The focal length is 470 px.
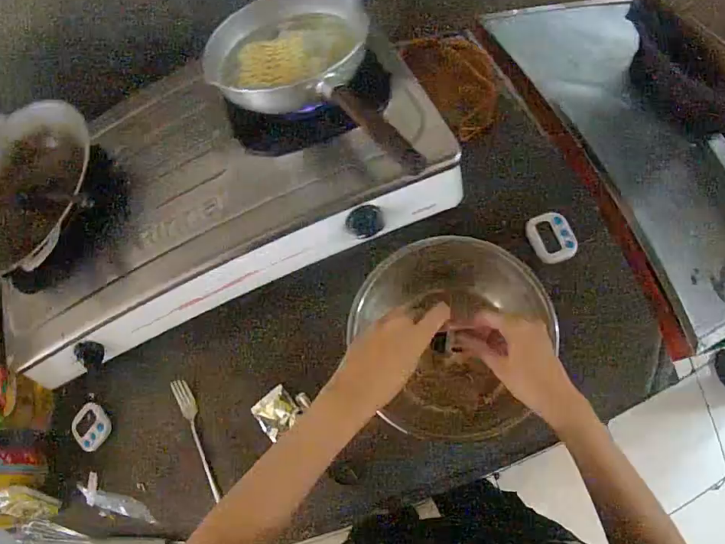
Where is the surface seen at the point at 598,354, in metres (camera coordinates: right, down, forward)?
(0.313, 0.101, 0.557)

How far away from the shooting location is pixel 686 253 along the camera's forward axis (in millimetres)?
582

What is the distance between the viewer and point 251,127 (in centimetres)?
60.7

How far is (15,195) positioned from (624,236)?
0.889 meters

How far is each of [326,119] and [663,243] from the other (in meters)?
0.511

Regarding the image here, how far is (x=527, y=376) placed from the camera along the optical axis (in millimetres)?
421

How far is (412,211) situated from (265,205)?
7.23 inches

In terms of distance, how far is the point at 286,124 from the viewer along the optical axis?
601 millimetres

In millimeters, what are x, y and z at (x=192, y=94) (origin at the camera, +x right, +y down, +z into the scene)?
(-251, -273, 637)

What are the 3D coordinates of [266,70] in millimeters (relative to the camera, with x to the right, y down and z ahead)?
(-120, -261, 553)

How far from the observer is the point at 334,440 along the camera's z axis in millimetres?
395

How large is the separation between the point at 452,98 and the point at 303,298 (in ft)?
1.247

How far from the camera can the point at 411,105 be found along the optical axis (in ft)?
1.875

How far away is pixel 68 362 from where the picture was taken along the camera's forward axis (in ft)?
1.894

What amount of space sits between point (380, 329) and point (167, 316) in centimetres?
30.6

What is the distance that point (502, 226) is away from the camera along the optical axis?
618mm

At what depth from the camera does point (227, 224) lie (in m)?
0.580
